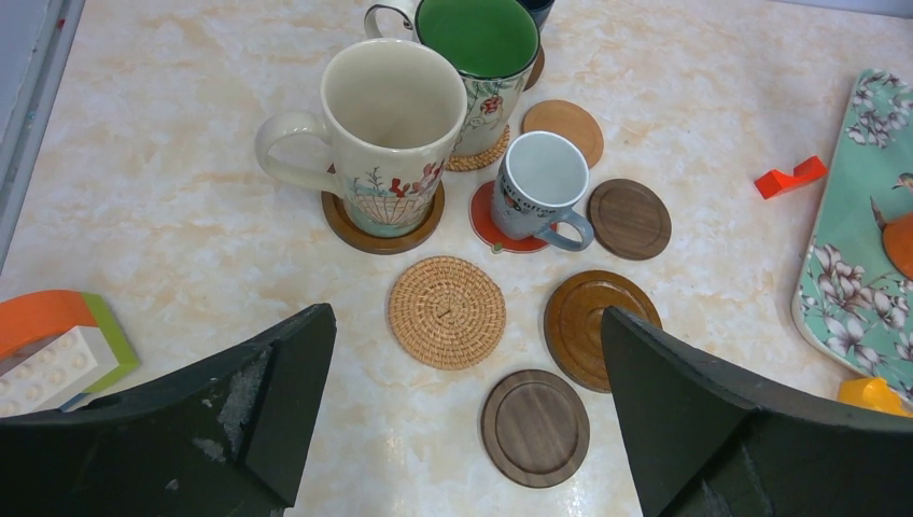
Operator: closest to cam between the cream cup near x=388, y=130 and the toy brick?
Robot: The toy brick
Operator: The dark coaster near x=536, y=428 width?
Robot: 3.6 inches
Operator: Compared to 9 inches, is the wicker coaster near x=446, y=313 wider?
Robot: No
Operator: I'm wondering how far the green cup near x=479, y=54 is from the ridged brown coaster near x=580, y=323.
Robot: 9.7 inches
